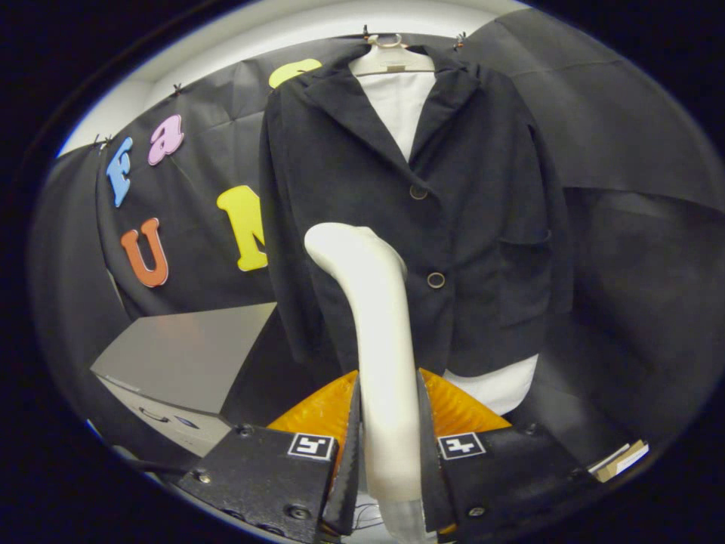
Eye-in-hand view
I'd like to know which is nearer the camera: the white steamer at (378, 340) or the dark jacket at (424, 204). The white steamer is nearer.
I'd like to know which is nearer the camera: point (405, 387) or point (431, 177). Point (405, 387) is nearer.
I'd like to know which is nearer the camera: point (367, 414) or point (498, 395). Point (367, 414) is nearer.
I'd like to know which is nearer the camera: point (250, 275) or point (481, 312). Point (481, 312) is nearer.
